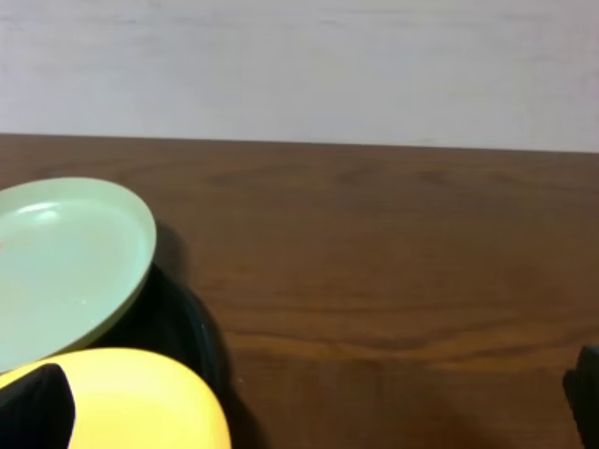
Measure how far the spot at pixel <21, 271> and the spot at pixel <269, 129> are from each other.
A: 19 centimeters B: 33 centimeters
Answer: B
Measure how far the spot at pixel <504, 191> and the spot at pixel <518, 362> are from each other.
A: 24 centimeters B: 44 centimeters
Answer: A
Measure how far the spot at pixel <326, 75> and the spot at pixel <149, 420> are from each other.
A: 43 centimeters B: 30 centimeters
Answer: A
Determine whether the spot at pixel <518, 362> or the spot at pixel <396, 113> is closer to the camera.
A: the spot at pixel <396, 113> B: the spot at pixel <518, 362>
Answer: B
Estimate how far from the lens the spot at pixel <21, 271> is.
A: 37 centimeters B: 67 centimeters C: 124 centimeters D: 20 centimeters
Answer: A
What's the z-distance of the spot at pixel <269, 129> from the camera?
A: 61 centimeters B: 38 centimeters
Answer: A
